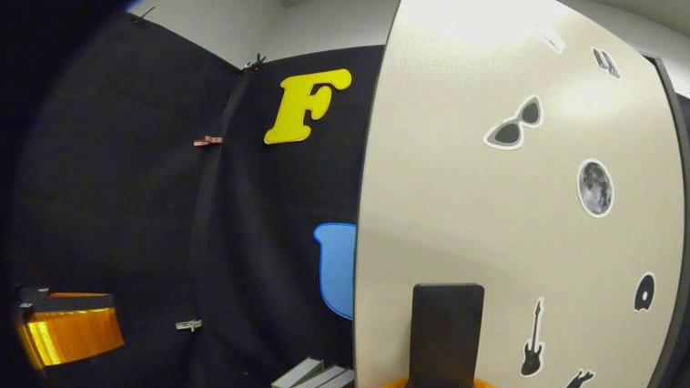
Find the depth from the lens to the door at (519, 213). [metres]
About 0.136 metres.
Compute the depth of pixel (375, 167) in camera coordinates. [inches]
Roughly 5.7 inches.
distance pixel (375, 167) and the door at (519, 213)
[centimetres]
approx 8.2 centimetres
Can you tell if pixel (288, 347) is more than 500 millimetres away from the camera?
yep
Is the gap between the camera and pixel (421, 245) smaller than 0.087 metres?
nope
